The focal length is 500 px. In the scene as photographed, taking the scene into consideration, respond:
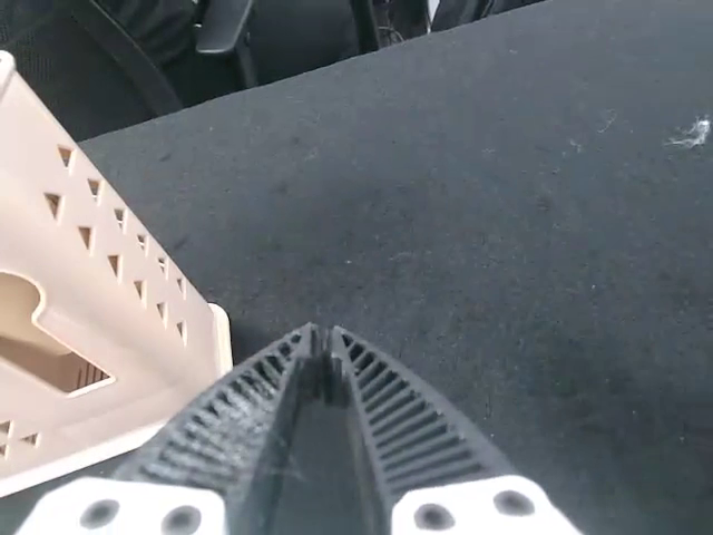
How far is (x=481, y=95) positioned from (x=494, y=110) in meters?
0.02

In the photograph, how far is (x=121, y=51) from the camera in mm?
557

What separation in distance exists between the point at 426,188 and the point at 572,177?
0.244 feet

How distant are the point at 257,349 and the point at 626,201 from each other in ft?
0.63

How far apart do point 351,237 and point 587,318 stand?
0.12 m

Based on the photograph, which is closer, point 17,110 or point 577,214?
point 17,110

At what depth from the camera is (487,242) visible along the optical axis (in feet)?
0.82

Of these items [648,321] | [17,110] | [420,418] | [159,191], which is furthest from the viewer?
[159,191]

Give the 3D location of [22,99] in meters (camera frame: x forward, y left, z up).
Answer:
(0.159, 0.103, 0.050)

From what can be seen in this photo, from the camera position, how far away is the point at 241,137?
360 millimetres

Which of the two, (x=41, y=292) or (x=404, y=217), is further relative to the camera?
(x=404, y=217)

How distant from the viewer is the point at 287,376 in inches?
4.42

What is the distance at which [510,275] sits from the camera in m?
0.23

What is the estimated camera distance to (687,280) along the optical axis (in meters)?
0.21

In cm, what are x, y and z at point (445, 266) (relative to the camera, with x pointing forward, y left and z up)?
(24.8, -4.6, -0.4)

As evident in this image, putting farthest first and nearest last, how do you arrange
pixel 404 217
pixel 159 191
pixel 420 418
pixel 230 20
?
pixel 230 20 → pixel 159 191 → pixel 404 217 → pixel 420 418

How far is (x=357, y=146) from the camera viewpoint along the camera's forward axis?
0.32 metres

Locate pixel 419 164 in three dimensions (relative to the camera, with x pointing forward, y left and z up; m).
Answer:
(0.294, -0.040, 0.055)

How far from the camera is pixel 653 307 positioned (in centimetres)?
20.8

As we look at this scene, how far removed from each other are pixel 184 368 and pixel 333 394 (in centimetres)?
10.9

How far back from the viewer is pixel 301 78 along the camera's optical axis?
38.1 centimetres

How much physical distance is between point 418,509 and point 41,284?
0.450 feet
